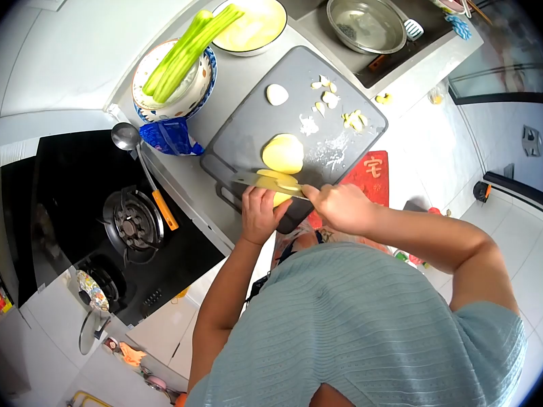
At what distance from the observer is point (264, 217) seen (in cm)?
40.1

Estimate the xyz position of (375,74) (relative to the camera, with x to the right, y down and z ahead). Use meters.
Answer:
(0.352, -0.437, 0.537)

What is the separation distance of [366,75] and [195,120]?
0.56 meters

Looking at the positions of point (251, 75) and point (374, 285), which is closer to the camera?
point (374, 285)

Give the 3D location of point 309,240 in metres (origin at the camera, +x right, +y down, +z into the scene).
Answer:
(0.086, 0.082, 0.461)

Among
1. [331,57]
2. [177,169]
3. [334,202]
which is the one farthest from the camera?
[177,169]

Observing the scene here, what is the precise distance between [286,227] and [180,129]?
33.8 cm

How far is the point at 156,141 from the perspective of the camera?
1.323 ft

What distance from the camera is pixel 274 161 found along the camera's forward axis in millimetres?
443

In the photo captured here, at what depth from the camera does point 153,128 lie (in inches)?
14.50

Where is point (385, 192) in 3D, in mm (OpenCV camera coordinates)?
(771, -77, 1266)

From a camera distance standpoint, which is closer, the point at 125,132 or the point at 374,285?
the point at 374,285

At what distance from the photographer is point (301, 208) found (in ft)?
1.62

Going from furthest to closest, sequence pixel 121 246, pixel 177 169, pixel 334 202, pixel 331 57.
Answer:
1. pixel 121 246
2. pixel 177 169
3. pixel 331 57
4. pixel 334 202

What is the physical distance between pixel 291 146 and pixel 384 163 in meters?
1.05

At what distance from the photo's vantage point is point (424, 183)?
3.919 feet

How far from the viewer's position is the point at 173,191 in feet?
1.73

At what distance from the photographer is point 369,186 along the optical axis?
50.00 inches

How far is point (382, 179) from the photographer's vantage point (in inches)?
48.71

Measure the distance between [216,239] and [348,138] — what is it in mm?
428

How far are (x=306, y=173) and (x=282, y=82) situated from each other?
217 millimetres

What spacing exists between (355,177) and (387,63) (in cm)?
82.1

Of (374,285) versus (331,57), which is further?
(331,57)
